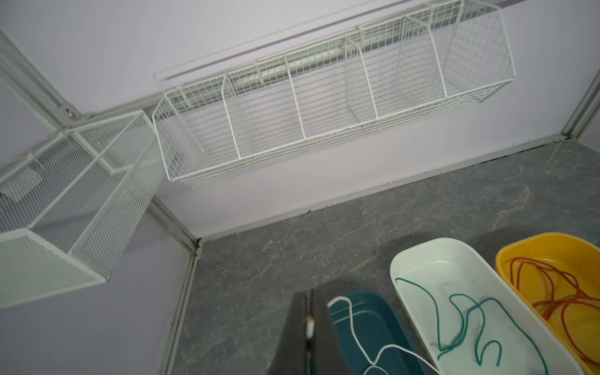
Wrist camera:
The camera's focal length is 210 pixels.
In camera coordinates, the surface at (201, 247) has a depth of 658 millimeters.
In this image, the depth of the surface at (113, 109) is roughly 411 millimeters.
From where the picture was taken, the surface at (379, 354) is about 365 millimeters away.
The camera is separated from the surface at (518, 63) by 484 millimeters.
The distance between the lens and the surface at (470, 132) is 585 millimeters.
